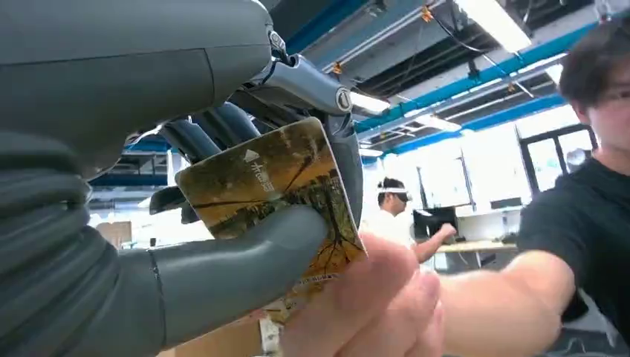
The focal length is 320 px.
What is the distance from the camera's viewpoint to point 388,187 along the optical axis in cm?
199.3

